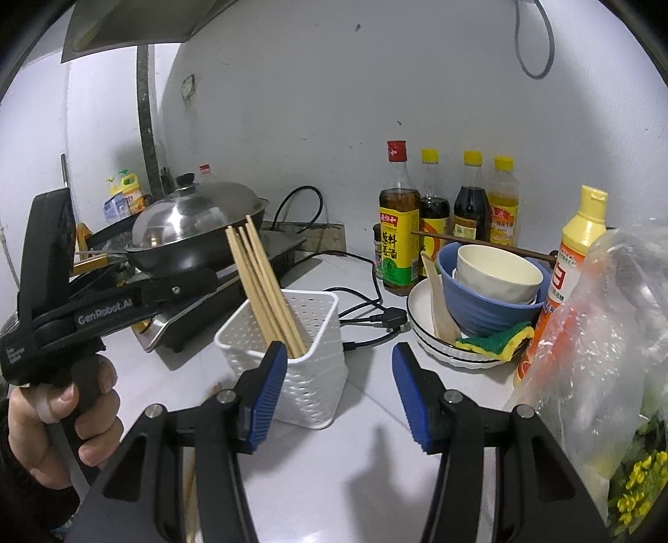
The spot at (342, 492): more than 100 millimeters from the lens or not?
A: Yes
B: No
A: Yes
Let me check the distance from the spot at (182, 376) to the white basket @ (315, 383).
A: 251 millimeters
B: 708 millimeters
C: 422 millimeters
A: 251 millimeters
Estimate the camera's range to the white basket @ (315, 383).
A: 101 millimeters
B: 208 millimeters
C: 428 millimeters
B: 208 millimeters
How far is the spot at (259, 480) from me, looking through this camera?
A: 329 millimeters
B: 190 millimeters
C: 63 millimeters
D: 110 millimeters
B: 190 millimeters
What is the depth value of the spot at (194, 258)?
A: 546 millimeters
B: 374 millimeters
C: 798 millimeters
B: 374 millimeters
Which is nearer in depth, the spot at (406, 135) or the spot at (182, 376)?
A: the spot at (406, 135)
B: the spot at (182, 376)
B: the spot at (182, 376)
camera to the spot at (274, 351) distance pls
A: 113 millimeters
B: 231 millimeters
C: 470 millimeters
A: 113 millimeters
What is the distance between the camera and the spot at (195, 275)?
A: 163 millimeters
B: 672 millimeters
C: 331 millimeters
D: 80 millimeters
A: 163 millimeters
